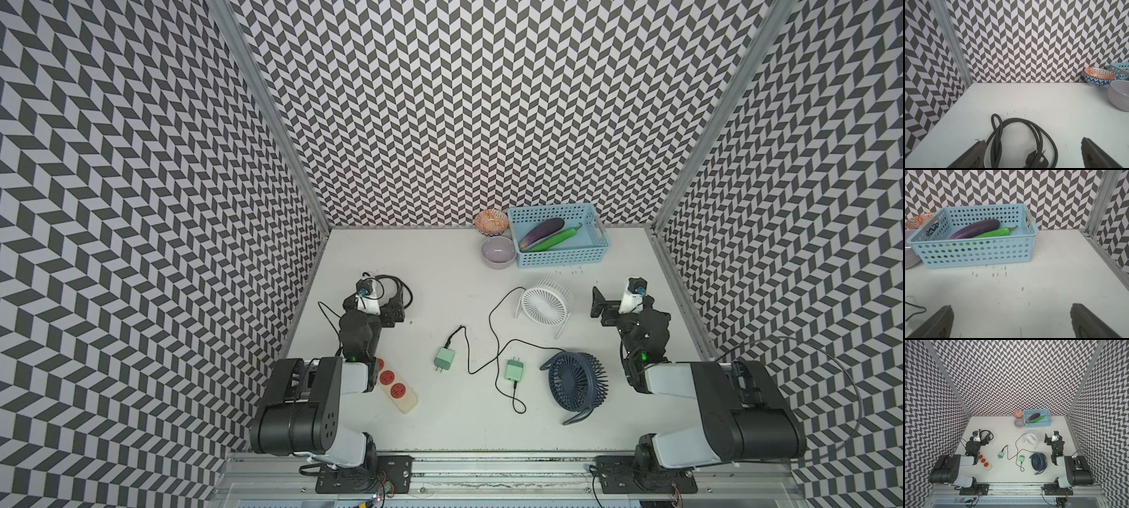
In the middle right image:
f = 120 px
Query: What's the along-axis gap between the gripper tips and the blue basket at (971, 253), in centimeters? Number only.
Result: 18.0
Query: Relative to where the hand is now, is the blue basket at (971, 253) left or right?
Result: left
